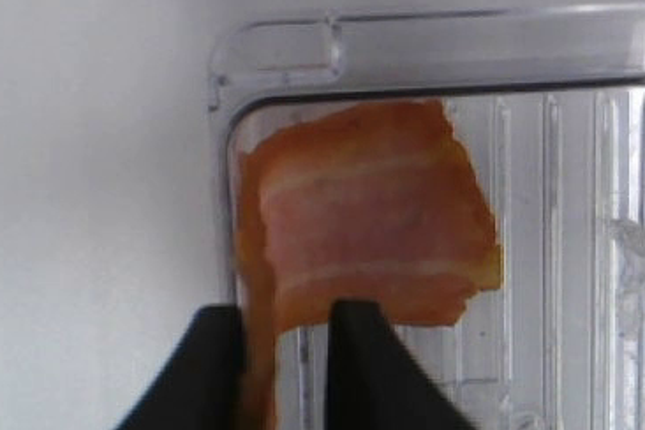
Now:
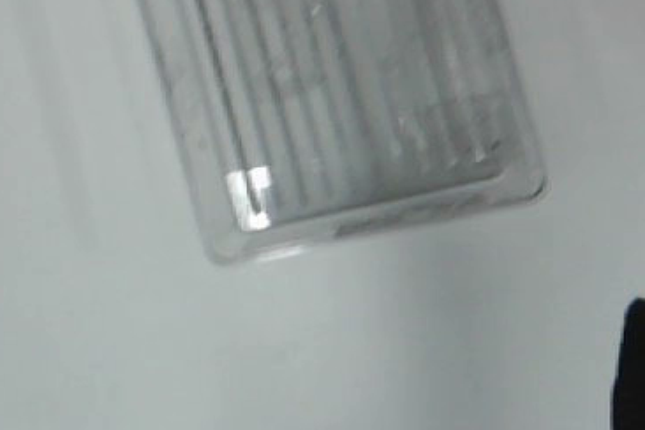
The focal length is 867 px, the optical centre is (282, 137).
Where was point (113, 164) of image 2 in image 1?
out of view
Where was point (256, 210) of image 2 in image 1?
out of view
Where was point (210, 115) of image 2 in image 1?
out of view
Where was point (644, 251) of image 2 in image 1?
out of view
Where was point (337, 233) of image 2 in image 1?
out of view
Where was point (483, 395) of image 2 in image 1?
out of view
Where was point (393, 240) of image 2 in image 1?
out of view
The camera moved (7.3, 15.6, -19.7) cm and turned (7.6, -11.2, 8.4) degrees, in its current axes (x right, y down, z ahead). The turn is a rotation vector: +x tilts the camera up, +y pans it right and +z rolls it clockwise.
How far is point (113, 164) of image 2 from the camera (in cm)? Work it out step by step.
Match in image 1: out of view, so can't triangulate
Depth by eye ~ 38.3 cm
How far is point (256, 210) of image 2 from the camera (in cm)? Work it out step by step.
Match in image 1: out of view, so can't triangulate
Depth by eye ~ 37.7 cm
